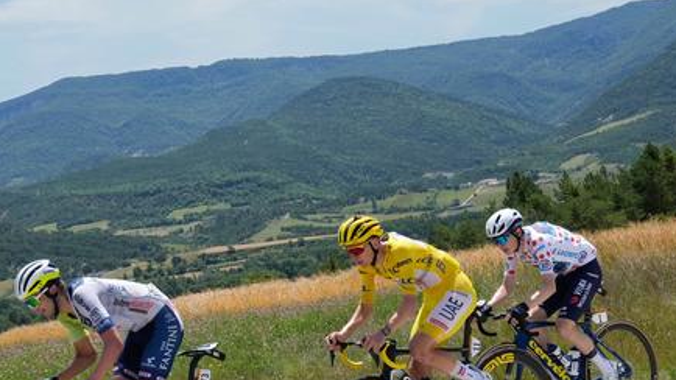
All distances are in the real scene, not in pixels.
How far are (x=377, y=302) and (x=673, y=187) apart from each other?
5275 centimetres

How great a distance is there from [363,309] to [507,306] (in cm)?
684

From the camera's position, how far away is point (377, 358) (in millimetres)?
6428

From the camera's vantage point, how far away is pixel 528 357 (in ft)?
23.9

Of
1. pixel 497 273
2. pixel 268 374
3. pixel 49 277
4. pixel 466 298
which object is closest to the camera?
pixel 49 277

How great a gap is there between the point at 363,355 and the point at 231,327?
3.80 metres

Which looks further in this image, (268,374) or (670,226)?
(670,226)

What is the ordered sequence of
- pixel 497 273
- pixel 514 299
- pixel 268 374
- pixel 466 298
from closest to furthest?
pixel 466 298, pixel 268 374, pixel 514 299, pixel 497 273

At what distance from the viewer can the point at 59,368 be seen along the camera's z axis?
12268 mm

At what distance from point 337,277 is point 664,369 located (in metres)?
12.8

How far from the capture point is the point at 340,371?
10.3 m

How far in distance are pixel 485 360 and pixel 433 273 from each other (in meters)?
0.93

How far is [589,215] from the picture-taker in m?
57.0

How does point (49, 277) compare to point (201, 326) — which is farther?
point (201, 326)

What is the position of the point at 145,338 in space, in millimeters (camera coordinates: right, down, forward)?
(-1384, 1070, 6236)

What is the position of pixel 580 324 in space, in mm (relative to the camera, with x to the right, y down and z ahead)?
(2247, 1254, 8232)

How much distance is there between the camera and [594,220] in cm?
5630

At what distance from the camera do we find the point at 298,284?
22335 mm

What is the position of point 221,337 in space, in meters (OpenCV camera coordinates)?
(-1.77, 2.25, 13.27)

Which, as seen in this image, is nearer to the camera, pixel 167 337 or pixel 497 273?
pixel 167 337

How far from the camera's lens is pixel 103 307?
224 inches

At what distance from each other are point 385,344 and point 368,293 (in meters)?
0.45

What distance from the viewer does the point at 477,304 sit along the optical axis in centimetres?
723
